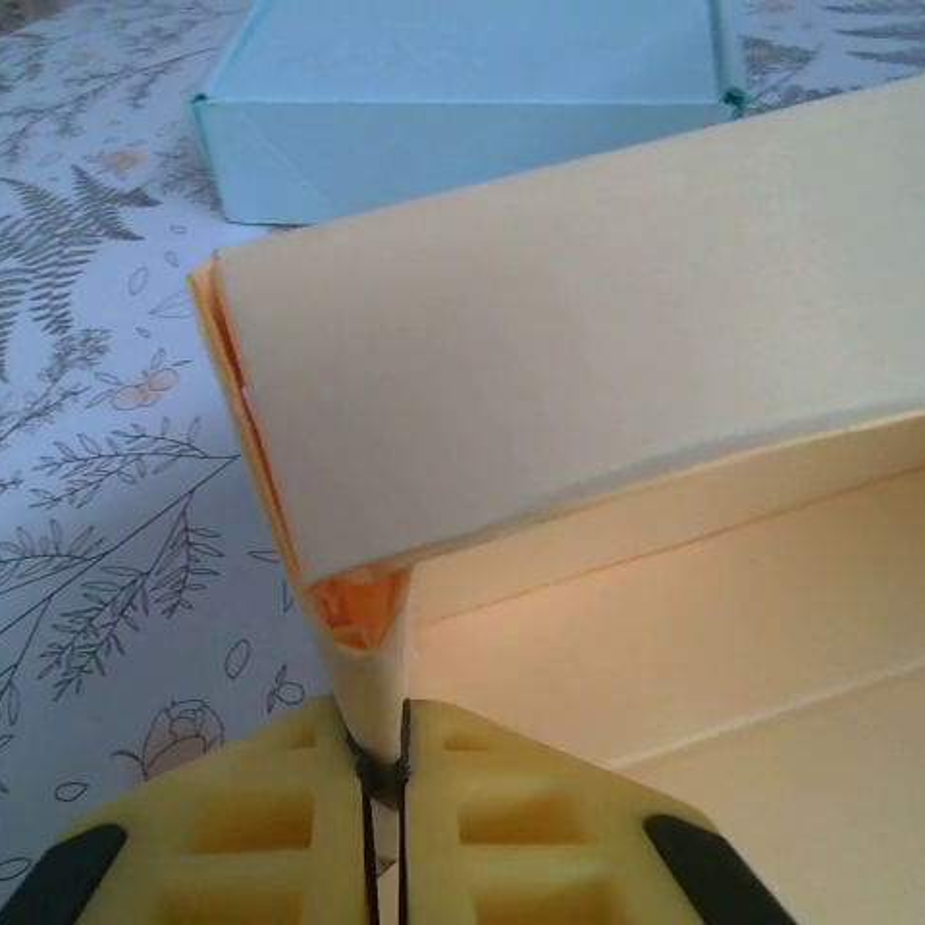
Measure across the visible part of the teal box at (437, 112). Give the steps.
Actual size: about 15.1 cm
Opposite edges: (191, 112), (744, 112)
Apparent size = 744 - 191 = 553 px
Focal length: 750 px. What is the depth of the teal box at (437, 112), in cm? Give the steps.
Distance from the camera = focal length * actual size / apparent size = 750 * 15.1 / 553 = 20.5 cm
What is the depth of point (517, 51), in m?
0.21
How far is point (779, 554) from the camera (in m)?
0.15
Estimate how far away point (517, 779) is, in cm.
7.0
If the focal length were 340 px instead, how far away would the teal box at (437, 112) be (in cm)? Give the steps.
Distance from the camera = focal length * actual size / apparent size = 340 * 15.1 / 553 = 9.3 cm
